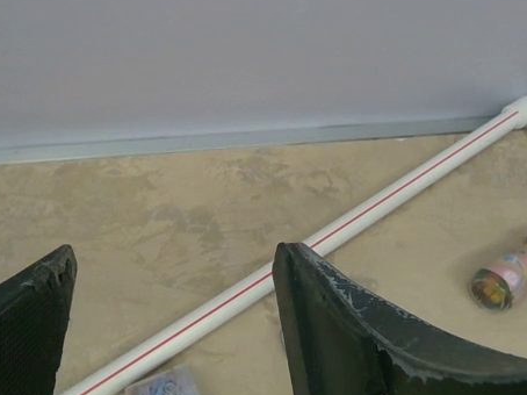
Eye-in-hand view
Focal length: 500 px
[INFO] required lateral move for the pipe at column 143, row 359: Left
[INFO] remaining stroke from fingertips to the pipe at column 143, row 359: 0.094 m
